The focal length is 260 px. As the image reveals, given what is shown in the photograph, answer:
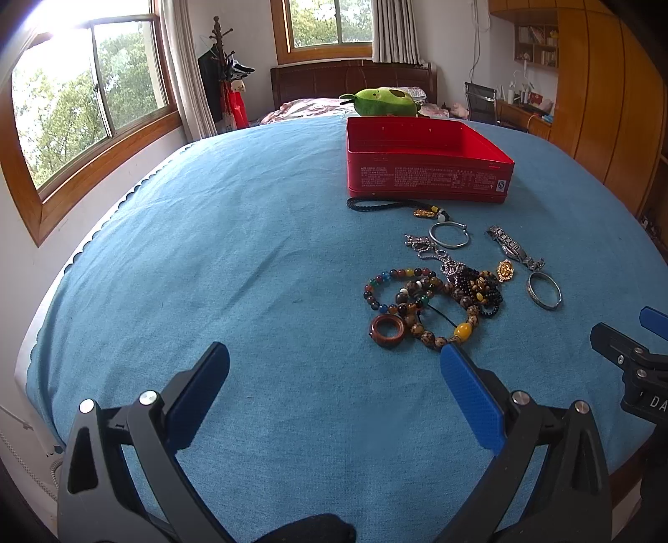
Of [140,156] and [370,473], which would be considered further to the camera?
[140,156]

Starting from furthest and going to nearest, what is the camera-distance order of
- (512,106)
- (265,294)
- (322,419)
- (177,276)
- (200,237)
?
(512,106) > (200,237) > (177,276) > (265,294) > (322,419)

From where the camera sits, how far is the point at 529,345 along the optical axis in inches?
6.60

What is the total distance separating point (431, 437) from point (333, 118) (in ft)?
2.76

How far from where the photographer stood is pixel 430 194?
33.4cm

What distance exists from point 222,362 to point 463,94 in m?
3.40

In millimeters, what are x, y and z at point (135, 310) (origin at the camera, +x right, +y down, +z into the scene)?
(-236, 41, 234)

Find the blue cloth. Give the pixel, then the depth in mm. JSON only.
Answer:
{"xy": [250, 250], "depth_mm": 288}

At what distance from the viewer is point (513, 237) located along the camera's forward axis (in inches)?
10.83

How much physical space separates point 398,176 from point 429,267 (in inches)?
5.72

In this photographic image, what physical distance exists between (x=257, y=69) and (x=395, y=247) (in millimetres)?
3031

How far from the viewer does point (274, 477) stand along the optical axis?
0.12 m

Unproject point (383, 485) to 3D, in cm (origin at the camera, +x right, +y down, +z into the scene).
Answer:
(2.9, 12.9, 11.6)

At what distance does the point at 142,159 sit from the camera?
3.943 feet

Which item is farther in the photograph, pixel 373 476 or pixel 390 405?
pixel 390 405

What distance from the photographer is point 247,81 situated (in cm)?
215.6

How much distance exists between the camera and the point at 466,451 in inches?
4.83

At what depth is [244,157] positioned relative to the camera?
20.70 inches
